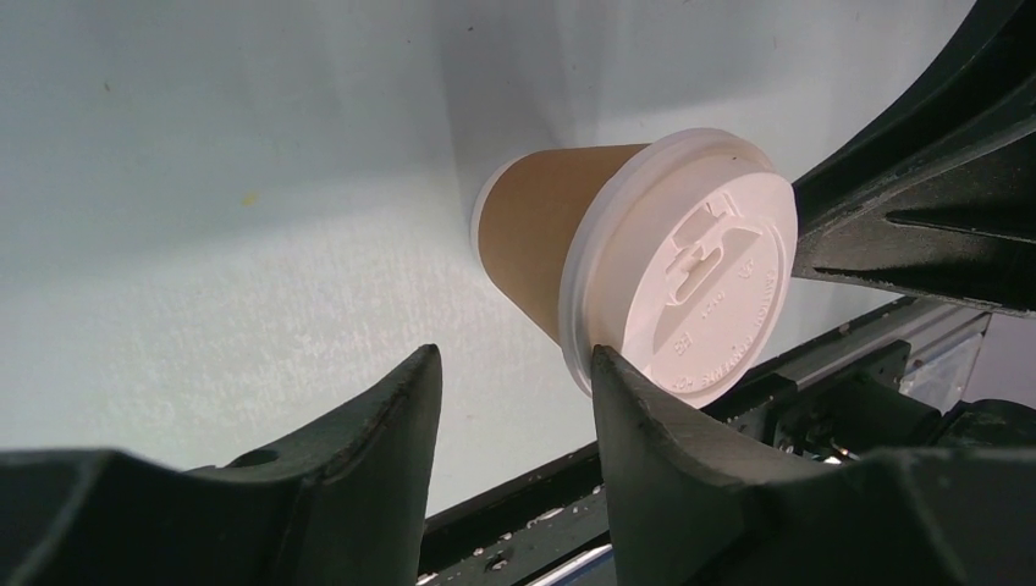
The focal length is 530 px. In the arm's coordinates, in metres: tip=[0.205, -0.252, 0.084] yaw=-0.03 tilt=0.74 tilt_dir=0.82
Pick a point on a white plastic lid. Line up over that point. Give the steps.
White plastic lid: at (681, 253)
Where the gripper would land: (414, 279)
Error right in the image ≈ 0.037 m
Error up in the image ≈ 0.031 m
Image right, in the arm's axes = (cos(yaw), sin(yaw)) = (cos(-0.03), sin(-0.03)) = (1.000, -0.030)
Image up, in the arm's axes = (-sin(yaw), cos(yaw)) = (0.030, 1.000)
Move = error right × image right + error up × image up = 0.037 × (1.000, -0.030) + 0.031 × (0.030, 1.000) = (0.038, 0.030) m
Goal = tip + move = (0.205, -0.252) + (0.038, 0.030) = (0.243, -0.222) m
Distance to move = √(0.038² + 0.030²) = 0.048 m
Lined up already (within 0.02 m)? 0.048 ≥ 0.02, so no
